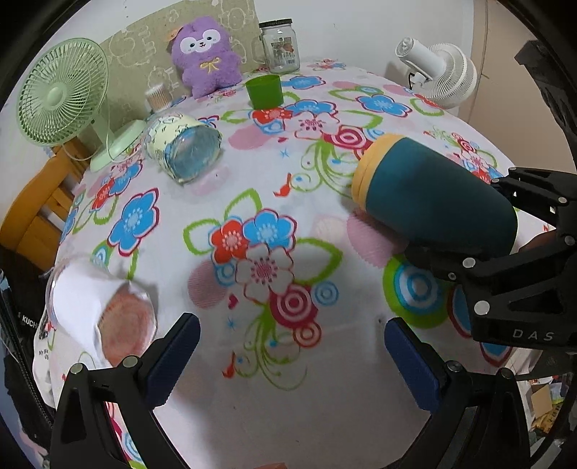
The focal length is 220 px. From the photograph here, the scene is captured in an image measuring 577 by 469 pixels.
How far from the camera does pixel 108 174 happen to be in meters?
0.293

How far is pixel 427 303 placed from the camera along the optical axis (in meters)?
0.124

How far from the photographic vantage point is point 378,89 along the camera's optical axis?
292mm

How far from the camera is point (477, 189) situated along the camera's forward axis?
0.300 feet

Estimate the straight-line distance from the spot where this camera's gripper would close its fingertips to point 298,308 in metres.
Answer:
0.009

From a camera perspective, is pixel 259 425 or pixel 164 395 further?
pixel 259 425

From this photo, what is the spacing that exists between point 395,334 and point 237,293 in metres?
0.103

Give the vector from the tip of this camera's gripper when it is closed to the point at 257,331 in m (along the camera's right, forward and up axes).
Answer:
(-0.021, 0.003, -0.016)

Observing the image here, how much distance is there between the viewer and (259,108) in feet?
0.931

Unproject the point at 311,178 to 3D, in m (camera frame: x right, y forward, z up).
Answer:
(0.019, 0.191, 0.066)

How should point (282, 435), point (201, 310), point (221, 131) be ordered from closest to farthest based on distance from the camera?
point (282, 435)
point (201, 310)
point (221, 131)

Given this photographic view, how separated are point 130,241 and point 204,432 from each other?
0.642ft

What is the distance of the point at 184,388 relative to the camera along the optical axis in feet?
0.387

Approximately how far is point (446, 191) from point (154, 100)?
600 millimetres

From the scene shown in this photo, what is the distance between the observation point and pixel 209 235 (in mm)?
177

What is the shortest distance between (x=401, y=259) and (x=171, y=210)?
0.703 ft

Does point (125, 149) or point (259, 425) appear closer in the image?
point (259, 425)

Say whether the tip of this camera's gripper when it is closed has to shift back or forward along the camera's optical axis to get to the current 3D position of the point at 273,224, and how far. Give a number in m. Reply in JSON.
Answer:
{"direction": "forward", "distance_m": 0.042}

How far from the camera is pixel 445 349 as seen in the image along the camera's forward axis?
0.107 metres

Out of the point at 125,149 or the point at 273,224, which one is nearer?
the point at 273,224

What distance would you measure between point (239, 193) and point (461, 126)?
1.114 ft

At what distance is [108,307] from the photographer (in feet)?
0.316

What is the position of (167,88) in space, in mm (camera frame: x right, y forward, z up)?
(-321, 392, 427)

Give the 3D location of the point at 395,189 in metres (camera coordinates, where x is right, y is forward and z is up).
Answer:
(0.060, 0.115, 0.036)

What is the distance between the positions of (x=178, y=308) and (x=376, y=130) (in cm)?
27.5

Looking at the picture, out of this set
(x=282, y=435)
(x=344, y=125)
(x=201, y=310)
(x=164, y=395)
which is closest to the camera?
(x=164, y=395)

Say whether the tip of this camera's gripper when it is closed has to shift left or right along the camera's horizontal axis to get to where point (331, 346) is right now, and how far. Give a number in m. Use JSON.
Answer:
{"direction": "right", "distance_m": 0.025}
